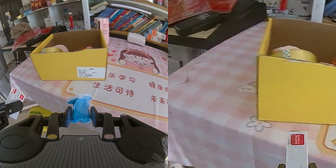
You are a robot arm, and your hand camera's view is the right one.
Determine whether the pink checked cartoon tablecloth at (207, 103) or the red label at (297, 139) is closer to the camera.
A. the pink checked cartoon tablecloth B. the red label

B

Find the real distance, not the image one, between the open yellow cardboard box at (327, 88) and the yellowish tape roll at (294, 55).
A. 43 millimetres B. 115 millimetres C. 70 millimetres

C

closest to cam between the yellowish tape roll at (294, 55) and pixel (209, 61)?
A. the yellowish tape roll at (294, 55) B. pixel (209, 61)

A

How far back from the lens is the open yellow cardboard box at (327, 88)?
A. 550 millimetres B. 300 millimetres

B

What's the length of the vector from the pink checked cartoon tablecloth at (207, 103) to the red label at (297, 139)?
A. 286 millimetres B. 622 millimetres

A

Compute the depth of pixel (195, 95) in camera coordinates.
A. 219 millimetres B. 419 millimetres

B

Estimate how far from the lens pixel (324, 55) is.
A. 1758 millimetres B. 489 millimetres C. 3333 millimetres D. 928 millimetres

B

